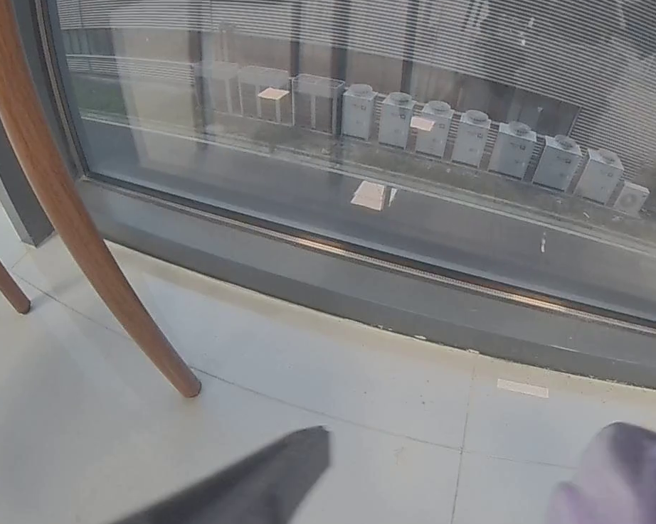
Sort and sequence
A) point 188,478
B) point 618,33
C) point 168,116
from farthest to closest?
point 168,116, point 188,478, point 618,33

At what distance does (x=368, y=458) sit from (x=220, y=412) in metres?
0.18

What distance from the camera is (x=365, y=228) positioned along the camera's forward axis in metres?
0.51

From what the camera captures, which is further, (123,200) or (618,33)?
(123,200)

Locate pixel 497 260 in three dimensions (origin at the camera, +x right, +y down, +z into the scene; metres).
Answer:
(0.220, -0.001, 0.450)

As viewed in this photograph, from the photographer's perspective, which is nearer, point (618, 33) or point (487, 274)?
point (618, 33)

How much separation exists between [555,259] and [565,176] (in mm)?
123

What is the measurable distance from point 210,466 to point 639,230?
22.28 inches

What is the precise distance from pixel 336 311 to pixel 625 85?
1.433 ft

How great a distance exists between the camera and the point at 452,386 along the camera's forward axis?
0.43 metres

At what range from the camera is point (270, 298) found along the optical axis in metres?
0.54

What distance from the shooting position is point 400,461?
37.3 cm

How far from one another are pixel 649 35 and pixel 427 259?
383 mm

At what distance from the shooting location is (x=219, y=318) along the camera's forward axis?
0.52 metres

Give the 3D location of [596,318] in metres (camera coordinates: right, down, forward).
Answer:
(0.361, 0.084, 0.412)

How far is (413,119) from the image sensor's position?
38.2 centimetres

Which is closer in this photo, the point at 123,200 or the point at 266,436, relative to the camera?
the point at 266,436

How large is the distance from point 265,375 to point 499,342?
0.961 ft

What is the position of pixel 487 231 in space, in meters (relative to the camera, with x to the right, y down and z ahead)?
(0.195, -0.038, 0.427)

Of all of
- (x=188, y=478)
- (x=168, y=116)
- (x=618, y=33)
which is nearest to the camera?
(x=618, y=33)

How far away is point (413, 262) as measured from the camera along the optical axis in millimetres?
493

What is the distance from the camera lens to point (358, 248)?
1.685 ft

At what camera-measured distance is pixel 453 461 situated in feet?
1.20
